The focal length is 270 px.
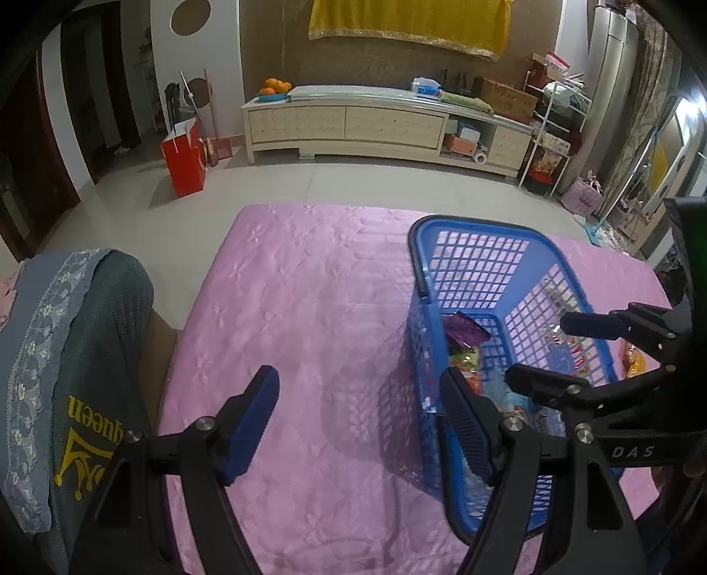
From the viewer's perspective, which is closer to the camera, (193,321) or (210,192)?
(193,321)

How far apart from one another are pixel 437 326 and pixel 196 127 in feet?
5.315

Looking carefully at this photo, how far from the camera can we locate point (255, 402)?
8.4cm

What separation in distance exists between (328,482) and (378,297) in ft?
0.708

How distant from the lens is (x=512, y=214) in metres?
1.224

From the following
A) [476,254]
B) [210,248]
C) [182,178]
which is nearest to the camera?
[476,254]

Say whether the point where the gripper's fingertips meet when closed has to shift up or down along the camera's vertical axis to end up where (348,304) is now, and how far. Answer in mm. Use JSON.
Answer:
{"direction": "up", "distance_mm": 25}

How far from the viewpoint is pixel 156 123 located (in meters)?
1.842

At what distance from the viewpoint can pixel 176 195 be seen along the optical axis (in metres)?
1.192

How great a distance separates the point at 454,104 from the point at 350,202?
827 millimetres

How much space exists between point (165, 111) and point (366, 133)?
136.4cm

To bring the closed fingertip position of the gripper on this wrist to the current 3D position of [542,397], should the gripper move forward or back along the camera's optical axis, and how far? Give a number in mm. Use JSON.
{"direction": "back", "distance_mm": 28}

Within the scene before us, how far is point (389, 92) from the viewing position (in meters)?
1.165

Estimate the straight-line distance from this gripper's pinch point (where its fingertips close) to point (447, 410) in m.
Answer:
0.051

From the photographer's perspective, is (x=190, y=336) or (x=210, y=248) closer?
(x=190, y=336)

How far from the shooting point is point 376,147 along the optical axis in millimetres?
1333

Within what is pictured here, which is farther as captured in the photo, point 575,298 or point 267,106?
point 267,106

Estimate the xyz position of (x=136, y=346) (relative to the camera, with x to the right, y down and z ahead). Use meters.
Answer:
(-0.429, 0.096, 0.388)

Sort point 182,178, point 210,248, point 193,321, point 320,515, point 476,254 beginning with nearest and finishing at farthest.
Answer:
1. point 320,515
2. point 476,254
3. point 193,321
4. point 210,248
5. point 182,178

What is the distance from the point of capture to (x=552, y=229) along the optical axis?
1.208 meters

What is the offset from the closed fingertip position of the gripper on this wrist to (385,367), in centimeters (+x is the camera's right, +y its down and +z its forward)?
(3.0, 3.9, 14.5)

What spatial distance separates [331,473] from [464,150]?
164.2 centimetres

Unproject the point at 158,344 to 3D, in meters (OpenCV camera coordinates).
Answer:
(-0.456, 0.110, 0.493)

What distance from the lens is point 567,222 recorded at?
4.216 ft

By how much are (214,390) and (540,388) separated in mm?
280

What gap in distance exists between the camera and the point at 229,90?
1.216 metres

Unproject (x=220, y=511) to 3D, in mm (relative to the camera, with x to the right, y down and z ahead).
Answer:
(-31, 48, 40)
